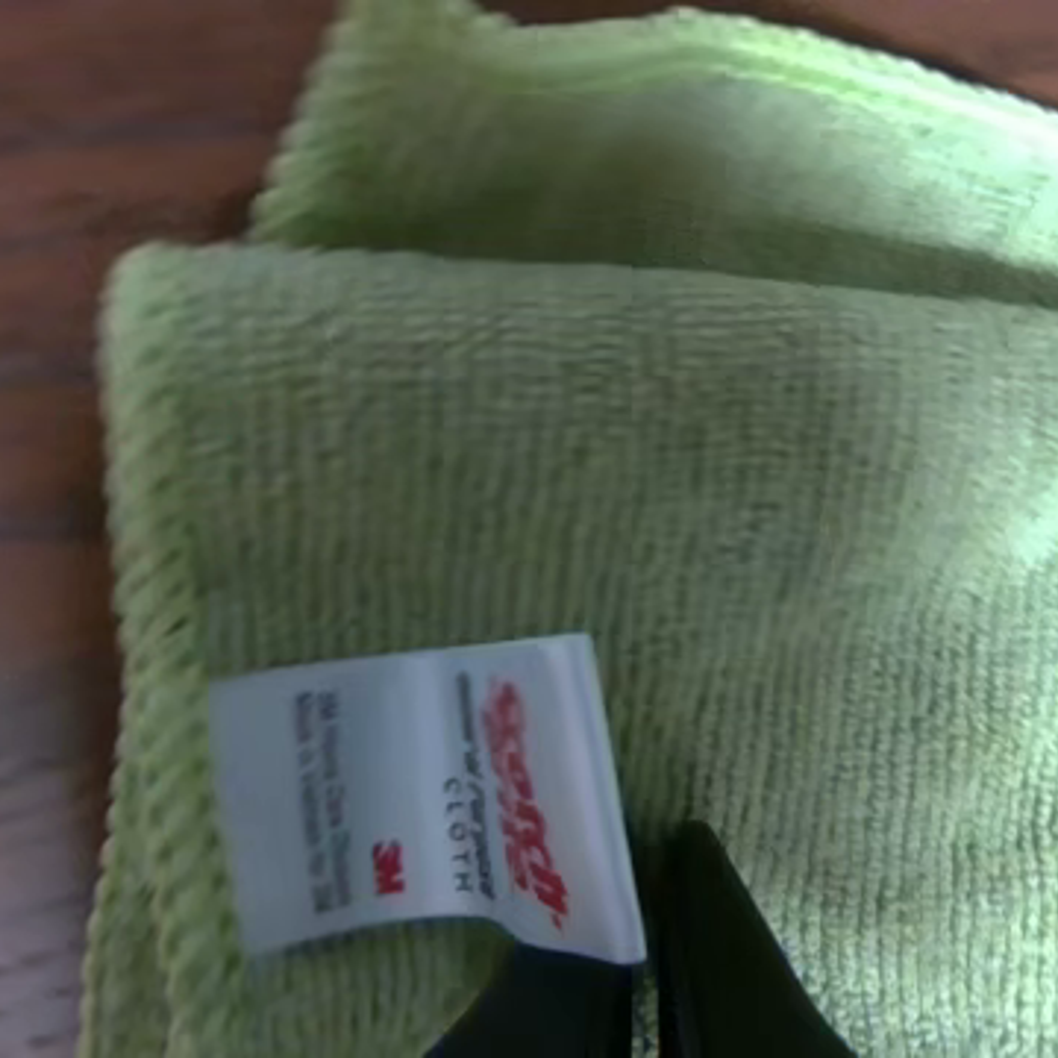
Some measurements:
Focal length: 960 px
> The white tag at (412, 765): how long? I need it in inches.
1.4 in
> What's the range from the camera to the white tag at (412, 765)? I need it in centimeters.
8.7 cm
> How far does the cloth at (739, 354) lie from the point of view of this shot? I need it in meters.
0.098 m
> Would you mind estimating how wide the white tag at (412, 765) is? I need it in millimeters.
24 mm
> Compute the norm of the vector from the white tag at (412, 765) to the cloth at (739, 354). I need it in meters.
0.051 m
